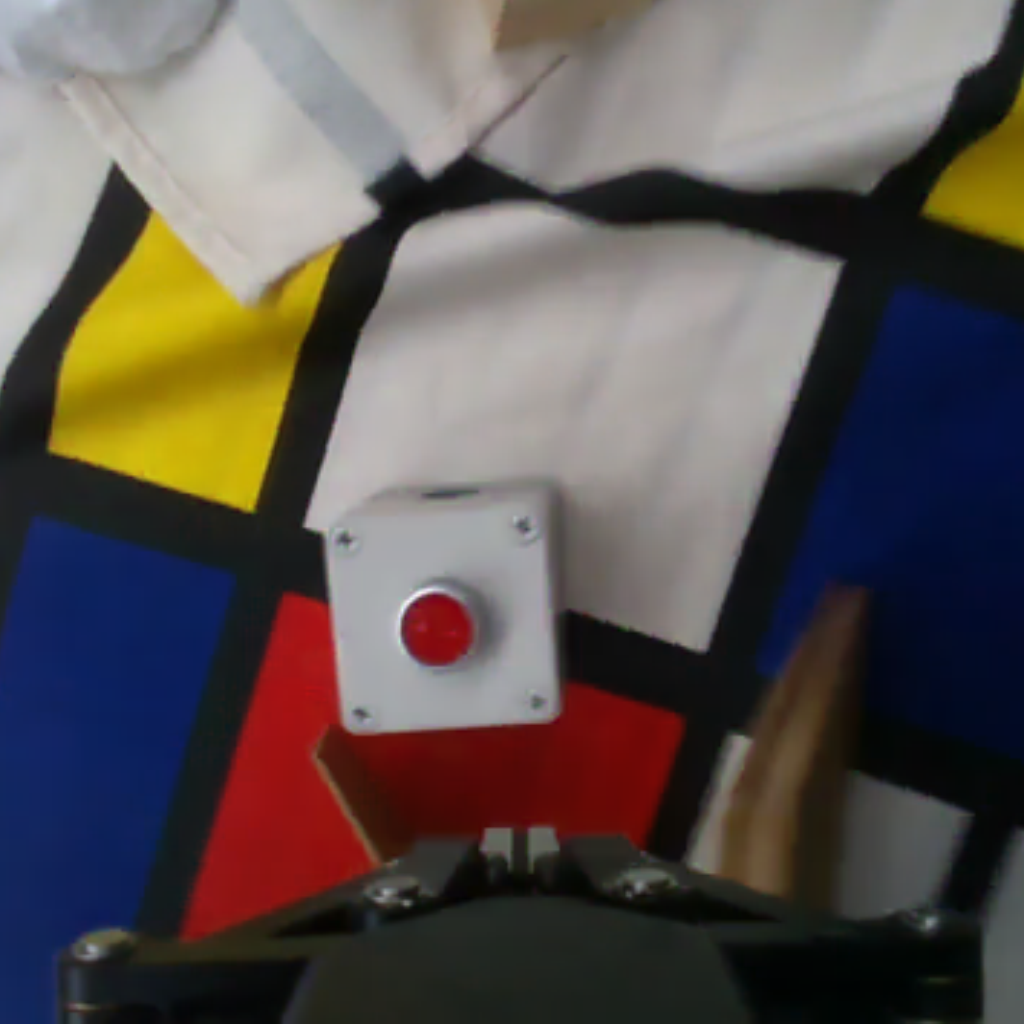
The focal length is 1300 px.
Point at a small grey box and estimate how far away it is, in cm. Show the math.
Pixel: (462, 543)
Edges: (333, 615), (555, 600)
Span in the image = sqrt((555 - 333)^2 + (615 - 600)^2) = 223 px
Real span: about 6.4 cm
Distance = focal length * real span / span in the image = 1300 * 6.4 / 223 = 37.3 cm
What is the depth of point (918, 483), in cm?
39.7
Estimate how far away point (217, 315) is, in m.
0.41
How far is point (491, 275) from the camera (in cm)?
40.2
